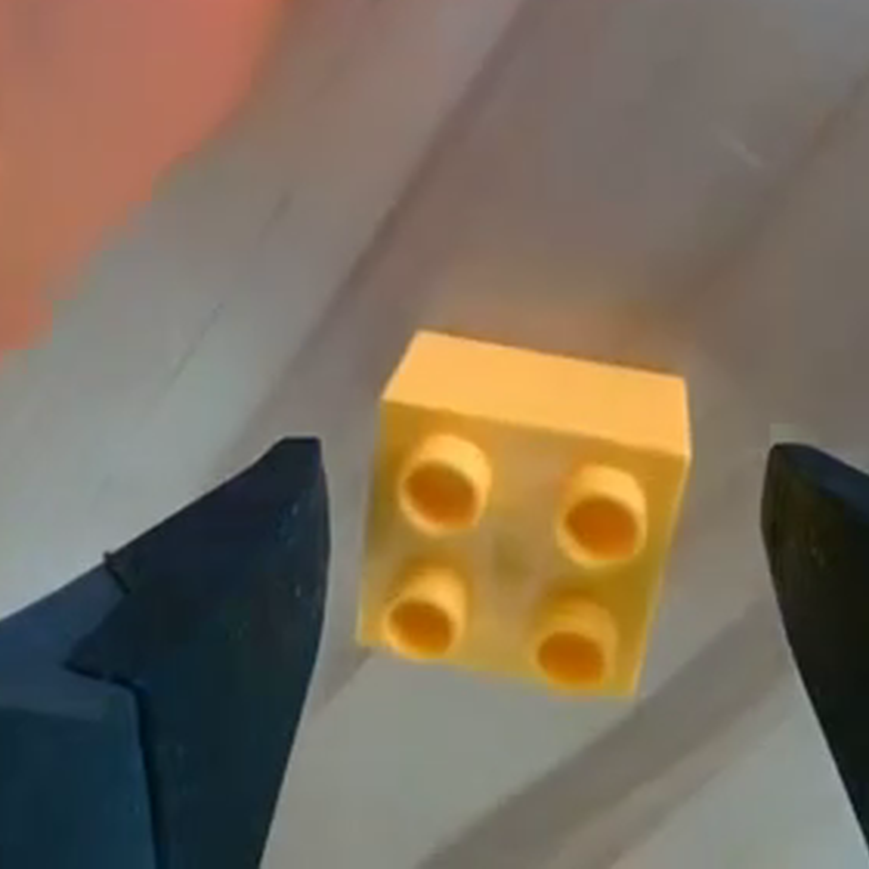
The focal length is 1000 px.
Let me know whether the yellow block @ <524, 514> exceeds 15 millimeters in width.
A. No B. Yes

B

